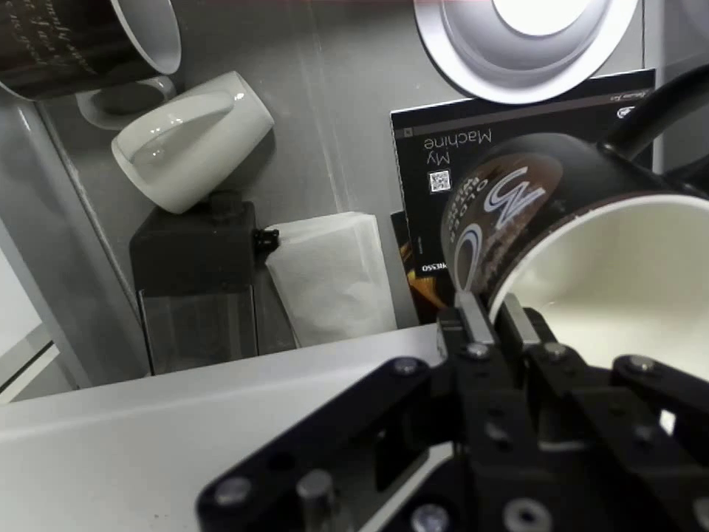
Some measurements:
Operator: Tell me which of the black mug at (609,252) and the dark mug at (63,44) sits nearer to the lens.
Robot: the black mug
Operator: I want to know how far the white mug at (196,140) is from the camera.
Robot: approximately 0.35 metres
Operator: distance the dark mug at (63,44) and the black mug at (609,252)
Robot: approximately 0.33 metres
